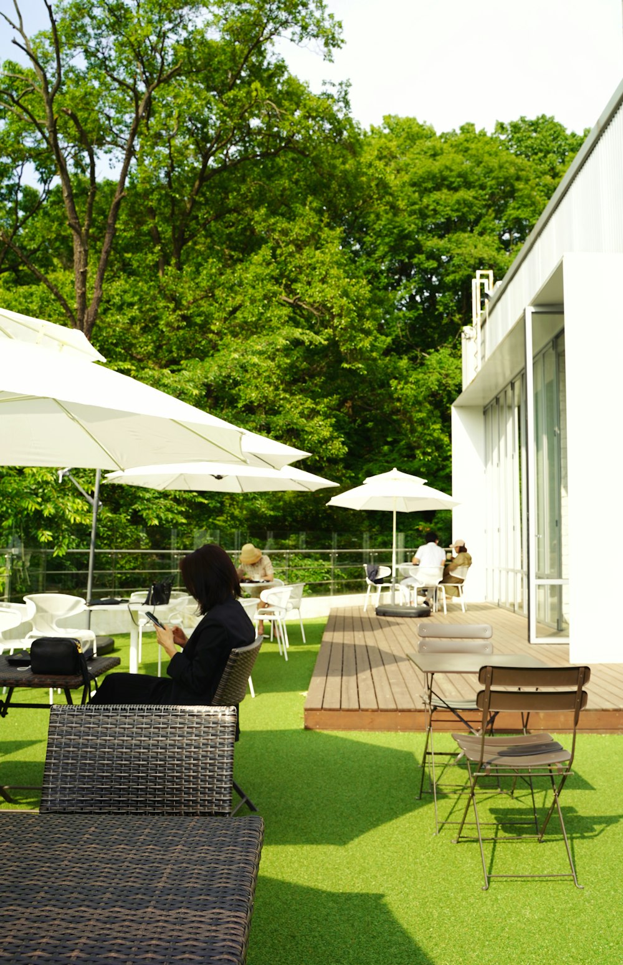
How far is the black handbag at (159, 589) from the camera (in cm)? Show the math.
Edge pixels: (165, 578), (165, 604)
Real span ≈ 23.8 cm
Apparent span = 604 - 578 = 26 px
Focal length ≈ 870 px
Depth = focal length × real span / apparent span = 870 × 23.8 / 26 = 796.4 cm
